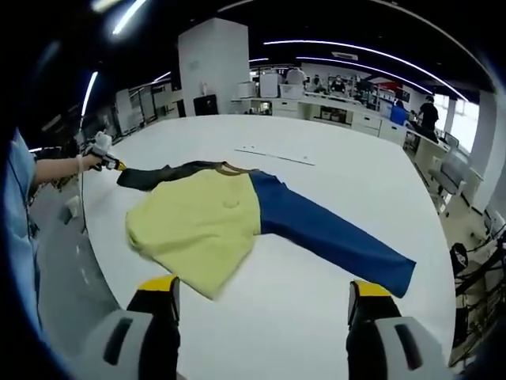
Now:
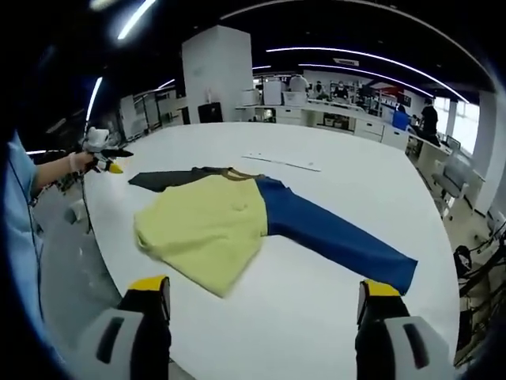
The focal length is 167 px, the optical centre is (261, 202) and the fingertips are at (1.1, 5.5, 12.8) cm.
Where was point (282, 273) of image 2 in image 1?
[275, 274]
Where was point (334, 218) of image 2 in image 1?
[331, 215]
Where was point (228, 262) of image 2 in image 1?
[219, 262]
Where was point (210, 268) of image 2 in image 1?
[201, 268]
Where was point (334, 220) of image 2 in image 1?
[331, 218]
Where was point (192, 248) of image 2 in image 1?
[183, 246]
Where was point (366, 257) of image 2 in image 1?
[363, 257]
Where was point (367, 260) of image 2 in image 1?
[364, 261]
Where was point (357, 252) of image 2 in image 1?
[354, 251]
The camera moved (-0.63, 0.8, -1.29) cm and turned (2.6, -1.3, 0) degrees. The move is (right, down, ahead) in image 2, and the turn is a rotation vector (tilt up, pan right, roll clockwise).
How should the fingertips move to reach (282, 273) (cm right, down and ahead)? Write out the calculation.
In image 1: (275, 274)
Lens distortion: small
Without the rotation = (275, 274) rotated by (-2.6, 1.3, 0) degrees = (279, 283)
Disparity in y = 283 - 273 = 10 px
Pixels from centre = 283 - 202 = 81 px
Depth = (focal length * move down - pixels from centre * move ahead) / disparity = (167 * 0.8 - 81 * (-1.29)) / 10 = (133.6 - (-104.49)) / 10 = 238.09 / 10 = 23.8 cm
Right of the camera: about 3.2 cm
Down from the camera: about 10.8 cm
From the fingertips = (right, down, depth) - fingertips = (3.2, 10.8, 23.8) - (1.1, 5.5, 12.8) = (2.1, 5.3, 11.0) cm
Is that point where the fingertips would close? no
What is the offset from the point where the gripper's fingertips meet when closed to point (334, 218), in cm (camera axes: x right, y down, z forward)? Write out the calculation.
In image 1: (331, 215)
Lens distortion: small
Without the rotation = (331, 215) rotated by (-2.6, 1.3, 0) degrees = (336, 223)
Disparity in y = 223 - 218 = 5 px, too small to triangulate
Depth: about 32.4 cm
Right of the camera: about 15.2 cm
Down from the camera: about 3.2 cm
From the fingertips = (right, down, depth) - fingertips = (15.2, 3.2, 32.4) - (1.1, 5.5, 12.8) = (14.1, -2.3, 19.6) cm
Is that point where the fingertips would close? no
